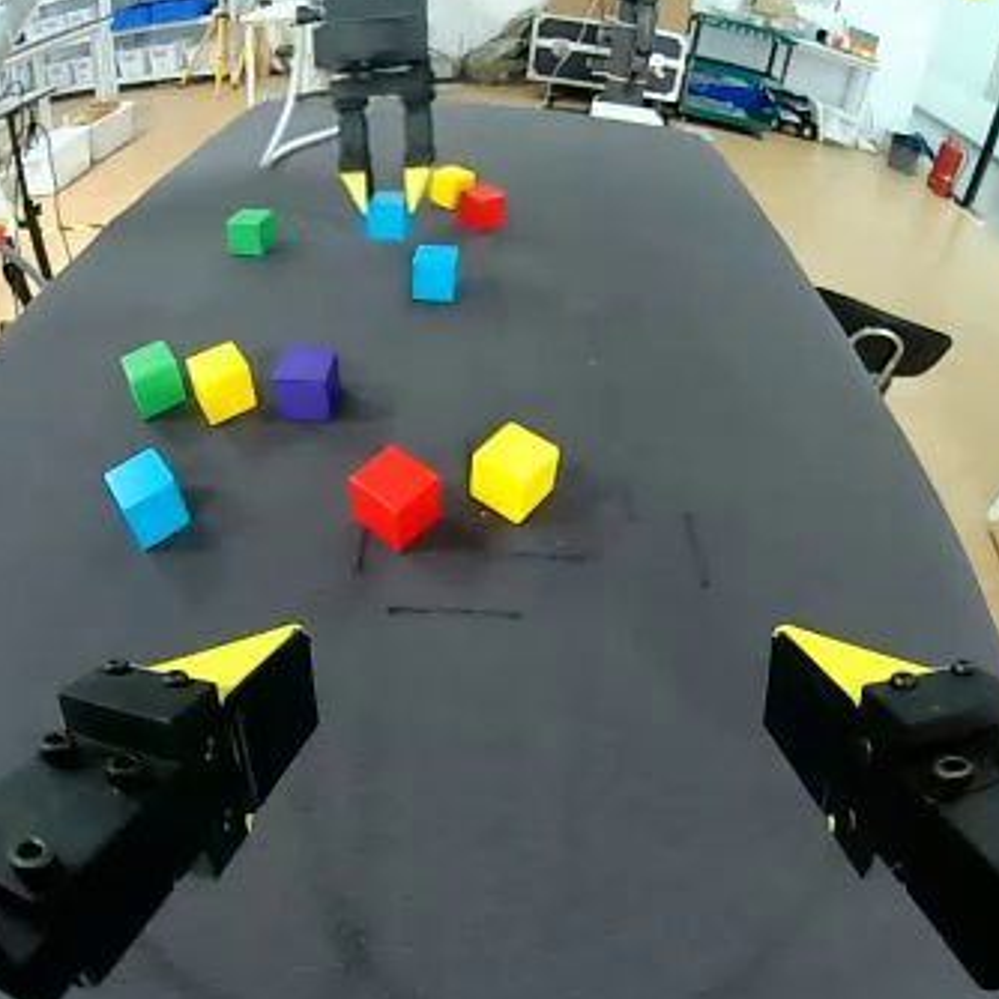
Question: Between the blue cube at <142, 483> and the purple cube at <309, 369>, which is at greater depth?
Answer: The purple cube

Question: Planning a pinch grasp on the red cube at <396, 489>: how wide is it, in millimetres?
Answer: 43 mm

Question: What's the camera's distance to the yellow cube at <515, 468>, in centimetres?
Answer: 29 cm

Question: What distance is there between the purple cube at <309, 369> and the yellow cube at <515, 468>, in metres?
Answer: 0.13 m

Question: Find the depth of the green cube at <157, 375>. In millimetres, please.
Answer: 304 mm

